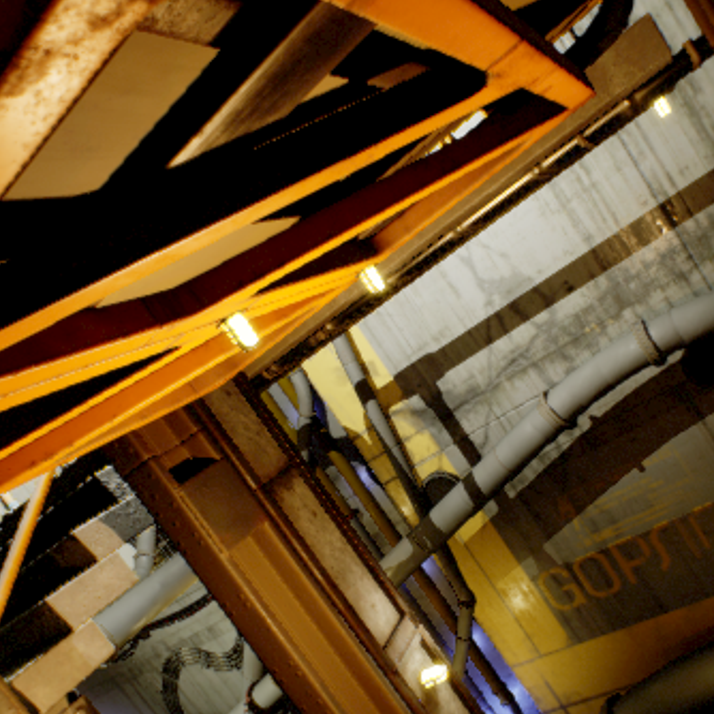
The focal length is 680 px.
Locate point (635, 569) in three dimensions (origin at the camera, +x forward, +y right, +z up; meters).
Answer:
(10.05, 4.39, -3.35)

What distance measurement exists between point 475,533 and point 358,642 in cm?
726

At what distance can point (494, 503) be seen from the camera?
1081cm

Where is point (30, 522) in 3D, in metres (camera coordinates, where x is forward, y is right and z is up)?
(4.18, -1.90, -1.00)

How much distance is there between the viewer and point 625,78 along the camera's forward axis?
351 centimetres

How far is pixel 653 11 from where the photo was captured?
327 inches

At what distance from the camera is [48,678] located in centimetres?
366

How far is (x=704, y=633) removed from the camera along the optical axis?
9819mm

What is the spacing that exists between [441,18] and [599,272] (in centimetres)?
874

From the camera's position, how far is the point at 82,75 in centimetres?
76

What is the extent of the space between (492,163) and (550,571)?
9.27m

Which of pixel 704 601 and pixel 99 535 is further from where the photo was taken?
pixel 704 601

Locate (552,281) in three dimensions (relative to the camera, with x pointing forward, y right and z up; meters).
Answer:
(9.57, 2.79, 1.03)

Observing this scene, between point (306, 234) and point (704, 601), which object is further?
point (704, 601)

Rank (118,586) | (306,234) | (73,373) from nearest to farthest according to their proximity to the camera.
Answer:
(73,373) < (306,234) < (118,586)

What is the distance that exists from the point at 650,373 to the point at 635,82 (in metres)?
6.53

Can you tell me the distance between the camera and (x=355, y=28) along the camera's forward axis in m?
1.27

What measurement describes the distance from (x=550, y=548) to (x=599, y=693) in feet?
9.45

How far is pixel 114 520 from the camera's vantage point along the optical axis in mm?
4472

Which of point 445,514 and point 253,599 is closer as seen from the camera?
point 253,599

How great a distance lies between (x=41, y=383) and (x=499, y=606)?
11.0 metres

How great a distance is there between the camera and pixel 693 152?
27.7 feet

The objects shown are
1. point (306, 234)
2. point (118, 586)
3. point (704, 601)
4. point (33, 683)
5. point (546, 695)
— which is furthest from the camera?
point (546, 695)
